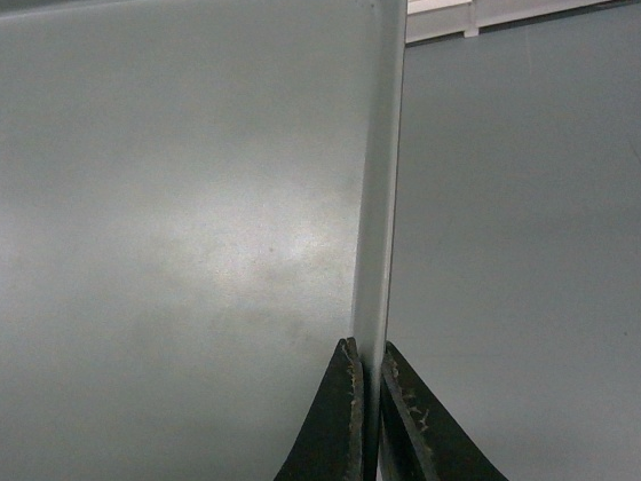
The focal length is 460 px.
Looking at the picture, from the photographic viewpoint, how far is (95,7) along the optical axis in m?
0.17

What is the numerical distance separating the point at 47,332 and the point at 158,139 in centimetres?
6.2

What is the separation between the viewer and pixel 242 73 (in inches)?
5.53

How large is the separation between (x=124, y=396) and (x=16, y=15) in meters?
0.15

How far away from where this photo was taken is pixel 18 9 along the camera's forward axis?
0.576 feet

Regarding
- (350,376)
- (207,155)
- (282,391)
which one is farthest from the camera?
(207,155)

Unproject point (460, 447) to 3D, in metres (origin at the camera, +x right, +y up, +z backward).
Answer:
(0.021, -0.031, -0.069)

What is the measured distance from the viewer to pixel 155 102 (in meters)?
0.14

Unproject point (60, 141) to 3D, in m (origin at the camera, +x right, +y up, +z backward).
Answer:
(-0.082, 0.031, -0.146)

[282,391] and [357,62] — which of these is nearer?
[282,391]

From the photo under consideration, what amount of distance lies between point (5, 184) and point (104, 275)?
0.05 meters

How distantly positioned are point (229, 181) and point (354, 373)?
0.07 meters

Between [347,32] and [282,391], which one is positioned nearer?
[282,391]

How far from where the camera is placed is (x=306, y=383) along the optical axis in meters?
0.10

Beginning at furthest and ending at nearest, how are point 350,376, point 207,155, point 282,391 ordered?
1. point 207,155
2. point 282,391
3. point 350,376

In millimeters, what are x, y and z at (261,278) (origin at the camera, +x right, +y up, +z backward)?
(-15, -10, -115)

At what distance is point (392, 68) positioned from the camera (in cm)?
12.7

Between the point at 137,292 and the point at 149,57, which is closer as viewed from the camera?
the point at 137,292

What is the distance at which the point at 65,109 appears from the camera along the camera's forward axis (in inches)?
5.93

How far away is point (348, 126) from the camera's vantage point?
12.6 centimetres

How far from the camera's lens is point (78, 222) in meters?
0.13

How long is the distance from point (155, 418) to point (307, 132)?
0.08 meters
